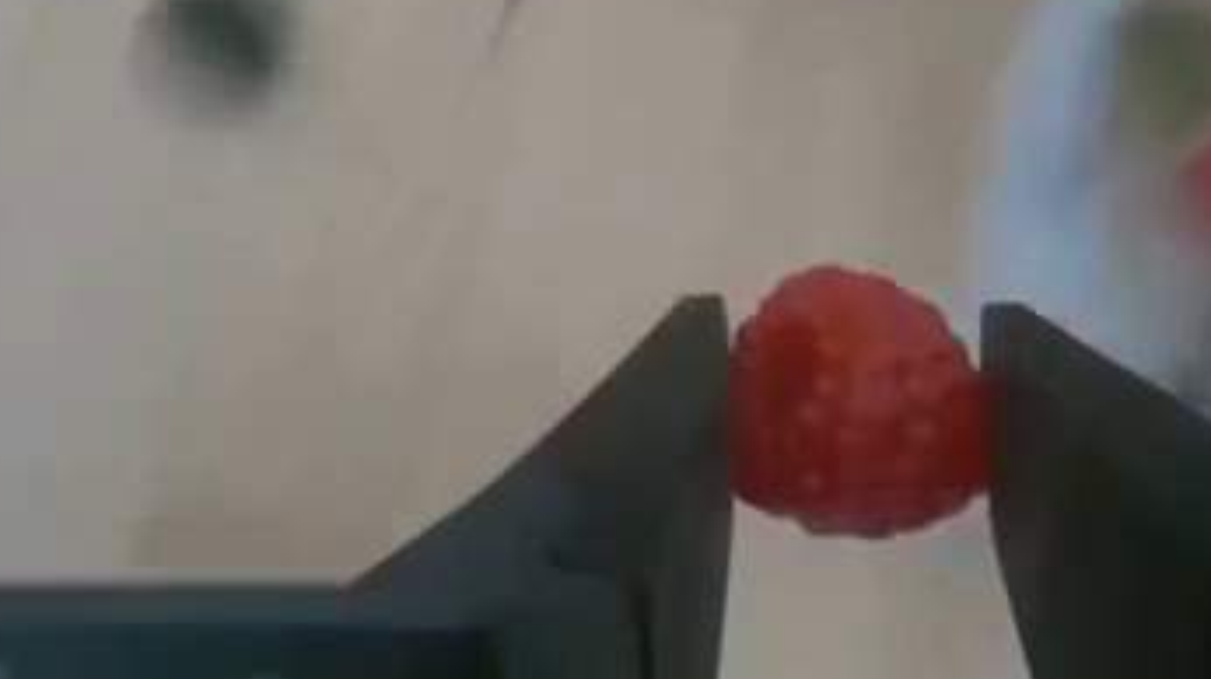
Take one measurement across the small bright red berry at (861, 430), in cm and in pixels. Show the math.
Physical size ≈ 2.4 cm
Edges: (861, 271), (861, 537)
Size in pixels = 537 - 271 = 266 px
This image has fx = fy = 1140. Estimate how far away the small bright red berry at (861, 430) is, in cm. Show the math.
Depth = focal length * physical size / size in pixels = 1140 * 2.4 / 266 = 10.3 cm
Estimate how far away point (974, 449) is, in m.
0.100
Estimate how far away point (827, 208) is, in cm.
24.4
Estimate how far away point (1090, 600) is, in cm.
7.6
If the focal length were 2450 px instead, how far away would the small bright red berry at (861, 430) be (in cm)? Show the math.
Depth = focal length * physical size / size in pixels = 2450 * 2.4 / 266 = 22.1 cm
